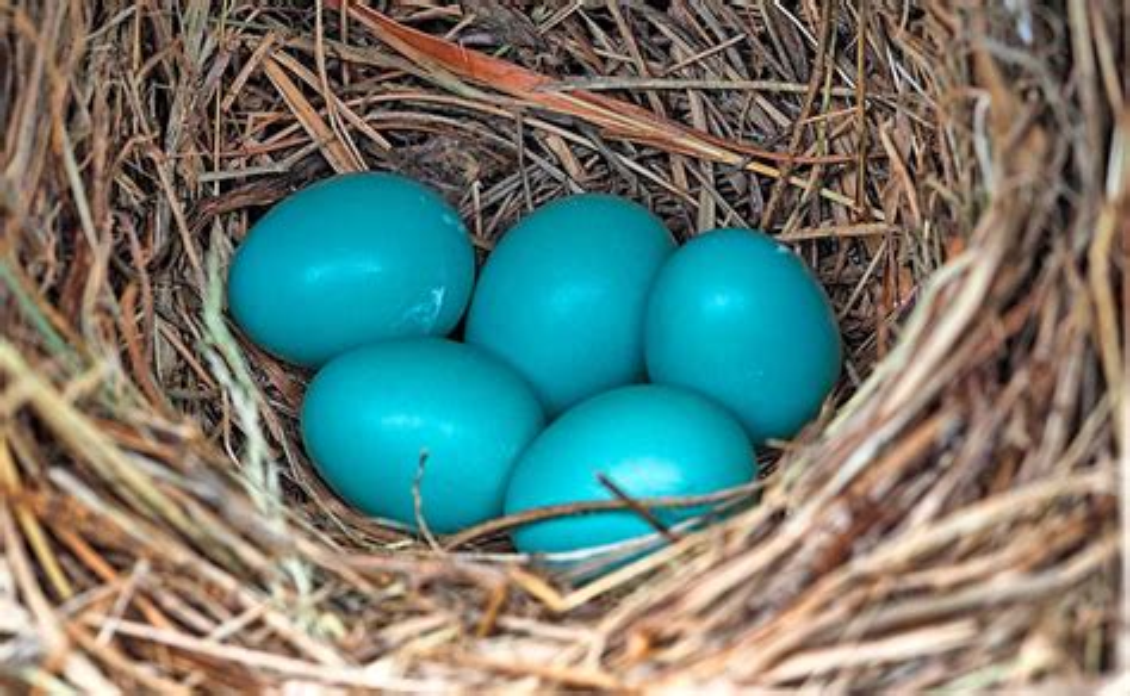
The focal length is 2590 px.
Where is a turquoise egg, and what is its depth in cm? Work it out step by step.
Pixel: (351, 268)
Opposite edges: (230, 296), (468, 241)
Size in the image = √((468 - 230)² + (296 - 241)²) = 244 px
Physical size ≈ 2.1 cm
Distance = focal length × physical size / size in the image = 2590 × 2.1 / 244 = 22.3 cm
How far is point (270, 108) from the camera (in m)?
0.239
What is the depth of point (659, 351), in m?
0.216
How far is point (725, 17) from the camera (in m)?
0.238
